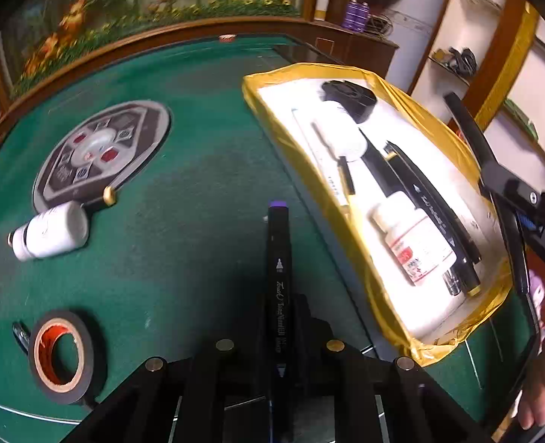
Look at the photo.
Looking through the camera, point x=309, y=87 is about 24.2 cm away.
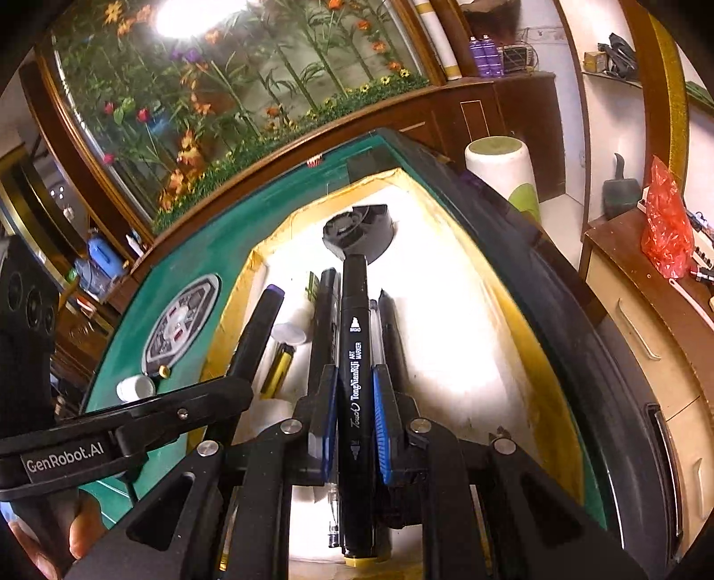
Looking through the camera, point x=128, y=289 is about 130.2 cm away.
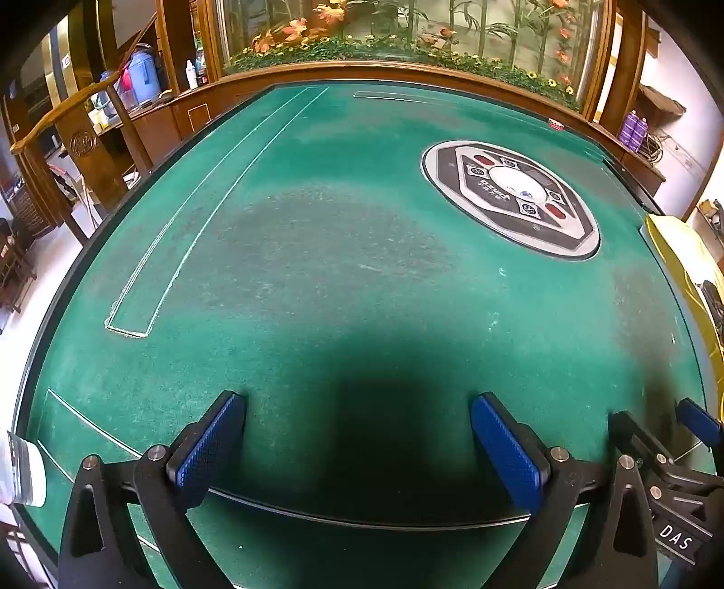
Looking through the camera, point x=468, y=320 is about 13.7 cm away.
